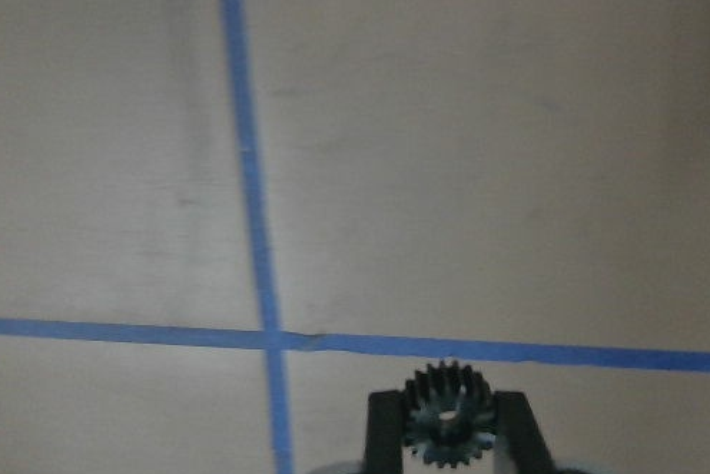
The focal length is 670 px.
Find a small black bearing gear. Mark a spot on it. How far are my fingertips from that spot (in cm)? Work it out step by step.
Where the fingertips would meet: at (447, 434), depth ≈ 16.0 cm
Small black bearing gear: at (450, 423), depth ≈ 14.4 cm
Ahead = object depth − fingertip depth = 14.4 − 16.0 = -1.6 cm
Right of the fingertips ≈ 0.0 cm
Down from the fingertips ≈ -0.8 cm
Straight-line distance = √(ahead² + right² + down²) = √((-1.6)² + 0.0² + (-0.8)²) = 1.8 cm
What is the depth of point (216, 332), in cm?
32.8
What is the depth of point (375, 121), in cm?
28.7
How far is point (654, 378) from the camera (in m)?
0.300
